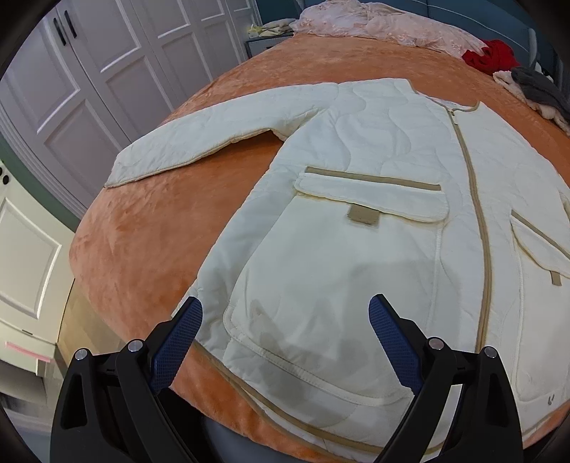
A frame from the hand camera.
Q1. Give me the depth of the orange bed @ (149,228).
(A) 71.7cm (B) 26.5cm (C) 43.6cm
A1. (B) 26.5cm

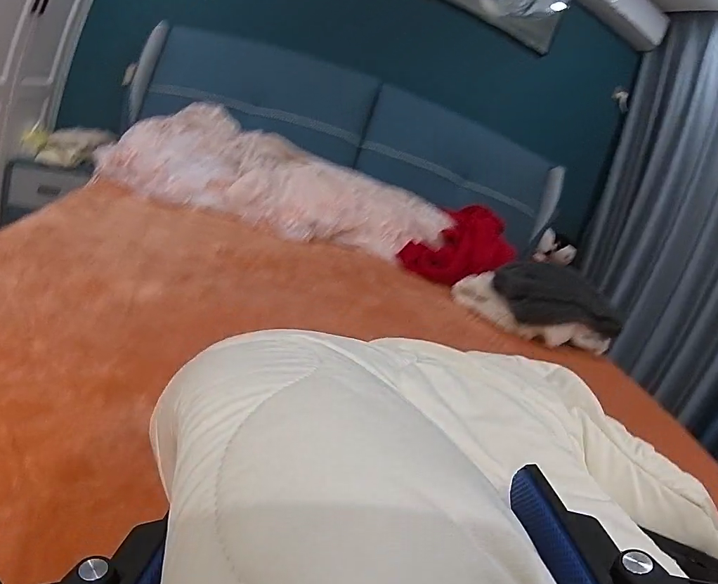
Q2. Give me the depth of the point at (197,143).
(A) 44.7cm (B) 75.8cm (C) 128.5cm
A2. (C) 128.5cm

